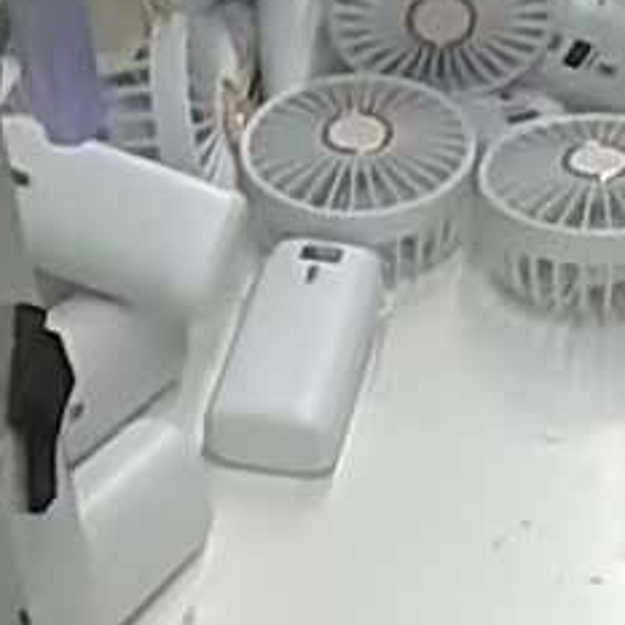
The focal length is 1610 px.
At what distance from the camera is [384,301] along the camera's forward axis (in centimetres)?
56.7

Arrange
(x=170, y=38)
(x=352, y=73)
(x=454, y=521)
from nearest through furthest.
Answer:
(x=454, y=521), (x=170, y=38), (x=352, y=73)

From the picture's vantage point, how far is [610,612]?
0.477 m

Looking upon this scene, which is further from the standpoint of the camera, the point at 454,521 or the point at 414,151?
the point at 414,151

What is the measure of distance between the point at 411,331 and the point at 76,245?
0.133 meters

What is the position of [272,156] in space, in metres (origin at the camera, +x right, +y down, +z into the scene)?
(-0.014, -0.057, 0.596)

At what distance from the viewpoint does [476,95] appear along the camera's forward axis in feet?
2.112

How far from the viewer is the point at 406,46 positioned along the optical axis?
2.050ft

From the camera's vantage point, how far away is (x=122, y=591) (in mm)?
476

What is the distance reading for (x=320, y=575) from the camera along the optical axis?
49.3 cm

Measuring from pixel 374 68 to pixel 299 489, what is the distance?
19.1cm

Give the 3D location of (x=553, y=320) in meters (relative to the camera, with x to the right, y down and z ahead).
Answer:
(0.088, 0.003, 0.586)

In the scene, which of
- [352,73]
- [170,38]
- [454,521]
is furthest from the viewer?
[352,73]

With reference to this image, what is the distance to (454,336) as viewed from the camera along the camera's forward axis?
0.588 metres

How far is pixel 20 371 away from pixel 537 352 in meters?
0.315

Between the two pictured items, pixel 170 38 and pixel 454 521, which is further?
pixel 170 38

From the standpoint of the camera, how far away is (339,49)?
2.064ft

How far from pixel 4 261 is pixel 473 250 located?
33.5 cm

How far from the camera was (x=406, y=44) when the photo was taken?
62.3 cm

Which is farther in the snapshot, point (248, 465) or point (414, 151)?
point (414, 151)

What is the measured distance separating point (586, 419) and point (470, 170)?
0.104 meters

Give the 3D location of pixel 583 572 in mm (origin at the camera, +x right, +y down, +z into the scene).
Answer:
(83, 80, 489)

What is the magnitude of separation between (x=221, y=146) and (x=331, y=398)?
0.119m
